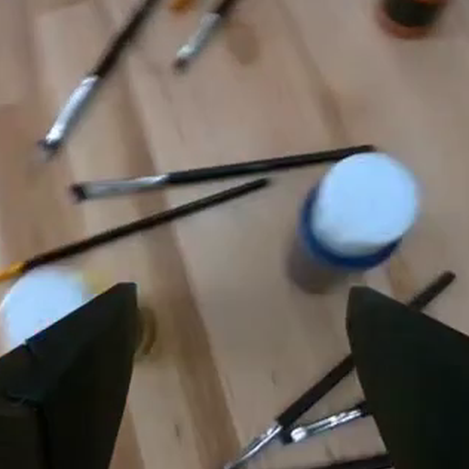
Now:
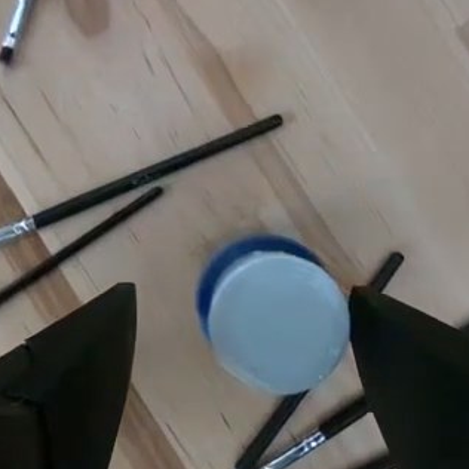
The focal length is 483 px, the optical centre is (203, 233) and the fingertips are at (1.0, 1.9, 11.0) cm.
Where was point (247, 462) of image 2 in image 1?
[286, 419]
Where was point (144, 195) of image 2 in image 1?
[252, 182]
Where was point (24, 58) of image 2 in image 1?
[191, 69]
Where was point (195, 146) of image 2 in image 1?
[300, 153]
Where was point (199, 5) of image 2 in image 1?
[326, 60]
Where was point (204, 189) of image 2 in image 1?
[298, 188]
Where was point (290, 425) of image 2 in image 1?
[330, 397]
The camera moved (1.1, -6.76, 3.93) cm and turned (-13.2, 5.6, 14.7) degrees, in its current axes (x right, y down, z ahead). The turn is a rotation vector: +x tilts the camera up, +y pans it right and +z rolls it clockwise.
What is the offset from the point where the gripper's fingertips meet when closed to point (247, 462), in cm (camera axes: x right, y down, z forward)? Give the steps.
In image 1: (286, 419)
Lens distortion: small
Corrected for the turn = (286, 419) rotated by (13.2, -5.6, -14.7) degrees = (263, 280)
Parallax in y = 280 - 462 = -182 px
Pixels from centre = 280 - 233 = 47 px
Depth = (focal length * move down - pixels from centre * move ahead) / parallax = (483 * (-6.76) - 47 * 3.93) / (-182) = (-3265.08 - 184.71) / (-182) = -3449.79 / (-182) = 19.0 cm
Right of the camera = (x - centre x) * depth / focal length = (247 - 203) * 19.0 / 483 = 1.7 cm
Down from the camera = (y - centre y) * depth / focal length = (462 - 233) * 19.0 / 483 = 9.0 cm
From the fingertips = (right, down, depth) - fingertips = (1.7, 9.0, 19.0) - (1.0, 1.9, 11.0) = (0.7, 7.1, 8.0) cm
Between the fingers? no
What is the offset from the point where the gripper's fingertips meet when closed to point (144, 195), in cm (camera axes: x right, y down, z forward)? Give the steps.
In image 1: (252, 182)
Lens distortion: small
Corrected for the turn = (252, 182) rotated by (13.2, -5.6, -14.7) degrees = (176, 61)
Parallax in y = 61 - 195 = -134 px
Pixels from centre = 61 - 233 = -172 px
Depth = (focal length * move down - pixels from centre * move ahead) / parallax = (483 * (-6.76) - (-172) * 3.93) / (-134) = (-3265.08 - (-675.96)) / (-134) = -2589.12 / (-134) = 19.3 cm
Right of the camera = (x - centre x) * depth / focal length = (144 - 203) * 19.3 / 483 = -2.4 cm
Down from the camera = (y - centre y) * depth / focal length = (195 - 233) * 19.3 / 483 = -1.5 cm
From the fingertips = (right, down, depth) - fingertips = (-2.4, -1.5, 19.3) - (1.0, 1.9, 11.0) = (-3.4, -3.4, 8.3) cm
Between the fingers? no
